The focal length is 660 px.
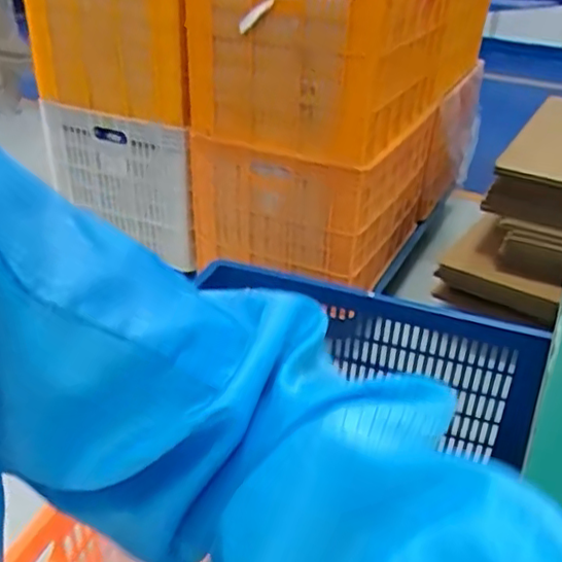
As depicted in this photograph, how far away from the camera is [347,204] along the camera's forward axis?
1479mm

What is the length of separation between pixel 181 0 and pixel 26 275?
1.376 m

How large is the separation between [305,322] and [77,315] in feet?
0.363

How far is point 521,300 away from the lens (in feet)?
5.268

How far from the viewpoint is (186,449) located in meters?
0.280

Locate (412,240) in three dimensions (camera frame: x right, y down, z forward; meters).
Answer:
(0.439, -0.136, 2.188)

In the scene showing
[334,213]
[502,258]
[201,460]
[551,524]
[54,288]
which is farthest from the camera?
[502,258]

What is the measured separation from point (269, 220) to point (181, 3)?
523 mm

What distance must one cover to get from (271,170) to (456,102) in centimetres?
103.4

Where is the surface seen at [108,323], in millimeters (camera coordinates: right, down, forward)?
(-65, 16, 248)

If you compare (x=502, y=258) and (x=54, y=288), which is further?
(x=502, y=258)

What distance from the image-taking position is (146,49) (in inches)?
60.68

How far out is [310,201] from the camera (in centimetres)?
150.3

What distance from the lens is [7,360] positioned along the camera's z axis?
22.4 cm

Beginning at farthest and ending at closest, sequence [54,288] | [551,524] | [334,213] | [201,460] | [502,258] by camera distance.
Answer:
[502,258], [334,213], [201,460], [54,288], [551,524]

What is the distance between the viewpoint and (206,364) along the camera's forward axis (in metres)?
0.284

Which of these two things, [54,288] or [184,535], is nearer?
[54,288]

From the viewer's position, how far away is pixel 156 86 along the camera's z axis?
159.8 centimetres

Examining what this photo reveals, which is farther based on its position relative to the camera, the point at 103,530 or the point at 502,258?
the point at 502,258

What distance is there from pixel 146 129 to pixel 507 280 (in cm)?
97.6

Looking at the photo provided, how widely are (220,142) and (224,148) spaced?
0.018 metres

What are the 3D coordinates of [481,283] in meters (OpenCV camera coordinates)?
(0.505, 0.006, 1.644)

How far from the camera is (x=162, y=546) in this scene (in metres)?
0.297
